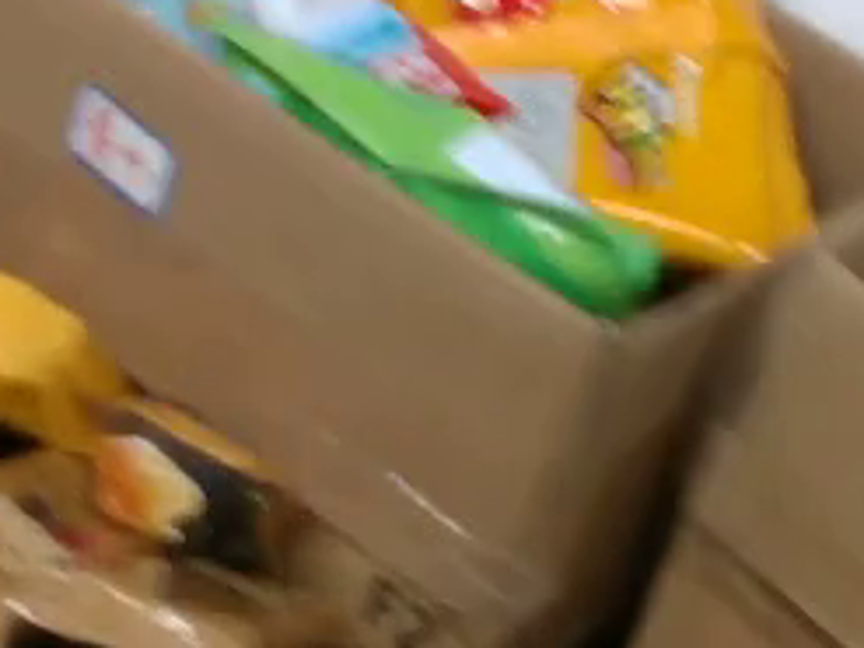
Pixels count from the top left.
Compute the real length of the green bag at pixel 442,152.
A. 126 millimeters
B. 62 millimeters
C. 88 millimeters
A. 126 millimeters
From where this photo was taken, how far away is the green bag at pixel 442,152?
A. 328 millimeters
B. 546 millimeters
B. 546 millimeters
